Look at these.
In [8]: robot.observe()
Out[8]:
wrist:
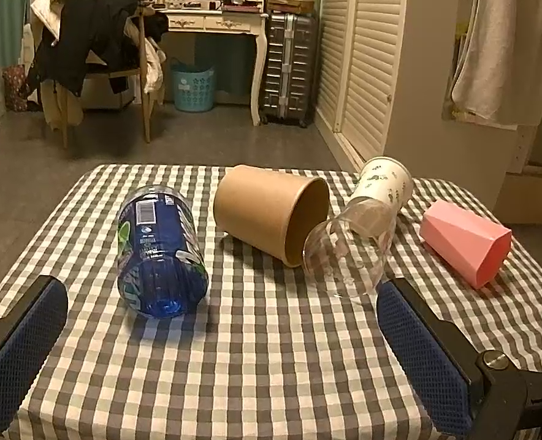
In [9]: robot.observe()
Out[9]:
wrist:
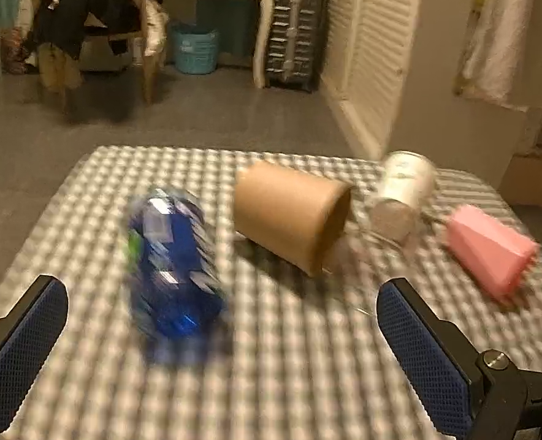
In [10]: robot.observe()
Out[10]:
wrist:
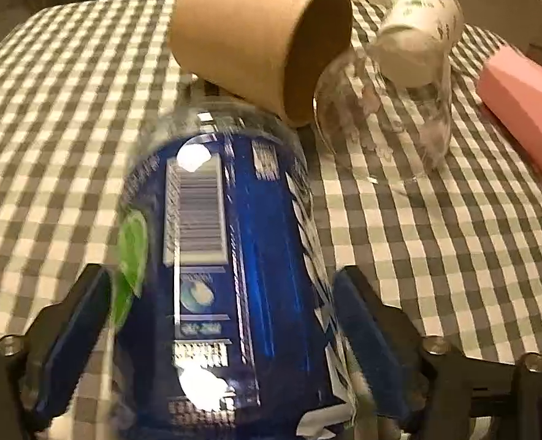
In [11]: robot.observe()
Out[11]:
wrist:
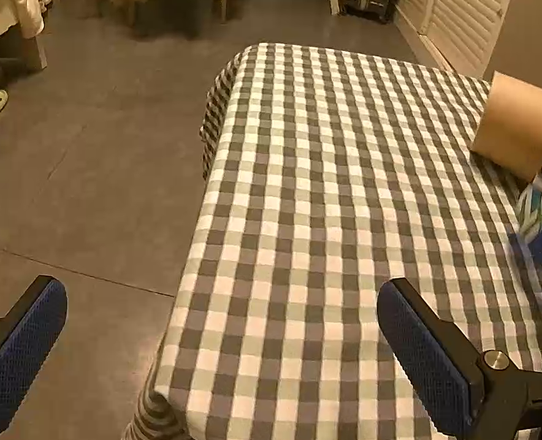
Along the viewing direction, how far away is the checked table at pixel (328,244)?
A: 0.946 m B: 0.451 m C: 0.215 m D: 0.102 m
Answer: C
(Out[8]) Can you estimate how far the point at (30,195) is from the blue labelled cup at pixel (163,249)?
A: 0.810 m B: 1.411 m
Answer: B
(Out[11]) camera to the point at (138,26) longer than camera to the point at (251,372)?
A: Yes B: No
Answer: A
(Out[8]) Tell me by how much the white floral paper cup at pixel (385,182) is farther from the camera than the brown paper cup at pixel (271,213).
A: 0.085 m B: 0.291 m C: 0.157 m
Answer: A
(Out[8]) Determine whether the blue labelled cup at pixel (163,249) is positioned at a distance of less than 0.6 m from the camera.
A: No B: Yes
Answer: B
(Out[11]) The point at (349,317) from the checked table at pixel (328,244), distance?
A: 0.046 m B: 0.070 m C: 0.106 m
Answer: A
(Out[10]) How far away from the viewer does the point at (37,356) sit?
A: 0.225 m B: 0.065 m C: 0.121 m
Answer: B
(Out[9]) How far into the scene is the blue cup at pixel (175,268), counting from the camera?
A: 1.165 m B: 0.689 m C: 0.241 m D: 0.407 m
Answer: C
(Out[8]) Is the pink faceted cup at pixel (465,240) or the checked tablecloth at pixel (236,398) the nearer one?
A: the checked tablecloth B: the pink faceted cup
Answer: A
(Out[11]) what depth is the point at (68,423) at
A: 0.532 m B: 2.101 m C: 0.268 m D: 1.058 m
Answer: A
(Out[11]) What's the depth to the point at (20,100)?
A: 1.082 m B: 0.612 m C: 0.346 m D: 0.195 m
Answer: A
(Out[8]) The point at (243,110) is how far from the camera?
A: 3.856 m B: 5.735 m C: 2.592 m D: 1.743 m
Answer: C
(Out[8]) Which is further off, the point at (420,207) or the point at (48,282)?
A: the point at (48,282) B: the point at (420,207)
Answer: B
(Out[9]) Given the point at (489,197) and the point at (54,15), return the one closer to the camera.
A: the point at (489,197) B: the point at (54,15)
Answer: A
